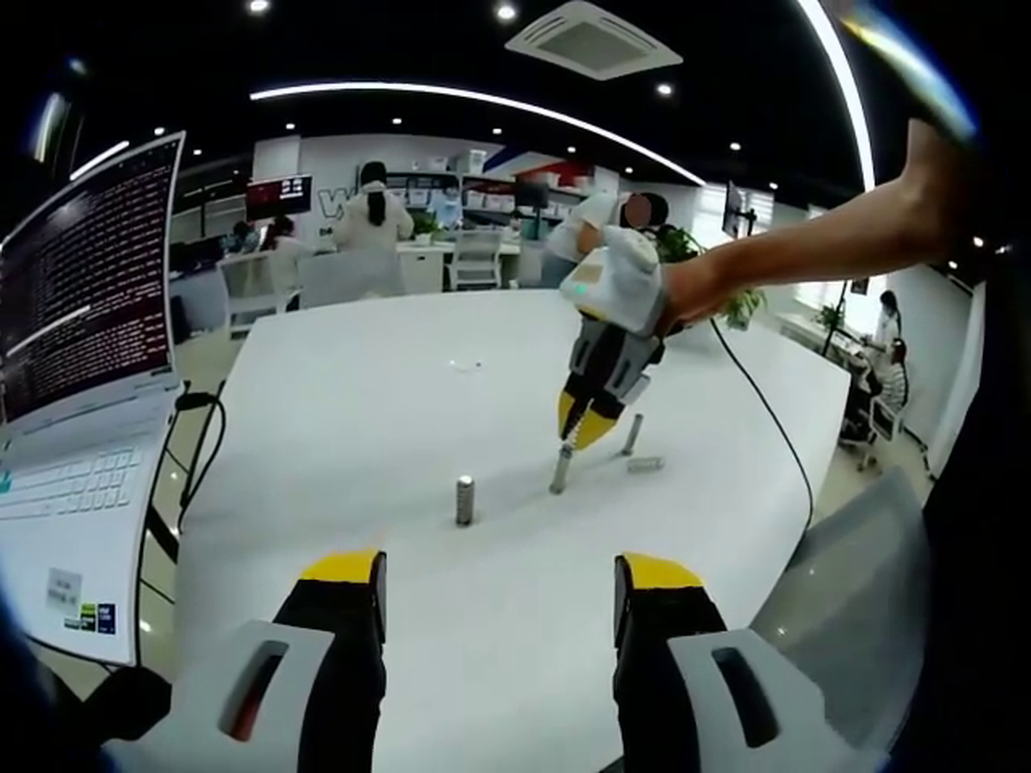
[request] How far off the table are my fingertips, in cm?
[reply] 15.9
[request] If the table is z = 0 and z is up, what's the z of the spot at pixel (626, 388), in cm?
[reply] 14.3
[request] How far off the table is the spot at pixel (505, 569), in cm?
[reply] 0.0
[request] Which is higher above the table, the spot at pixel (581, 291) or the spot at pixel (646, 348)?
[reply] spot at pixel (581, 291)
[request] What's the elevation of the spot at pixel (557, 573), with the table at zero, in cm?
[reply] 0.0
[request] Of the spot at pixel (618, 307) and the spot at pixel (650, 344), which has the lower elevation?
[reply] spot at pixel (650, 344)
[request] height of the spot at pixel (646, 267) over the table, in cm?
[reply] 25.0
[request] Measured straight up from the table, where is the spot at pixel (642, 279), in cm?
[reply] 24.1
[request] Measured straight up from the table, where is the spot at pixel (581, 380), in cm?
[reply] 12.9
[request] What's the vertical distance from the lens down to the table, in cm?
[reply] 26.7
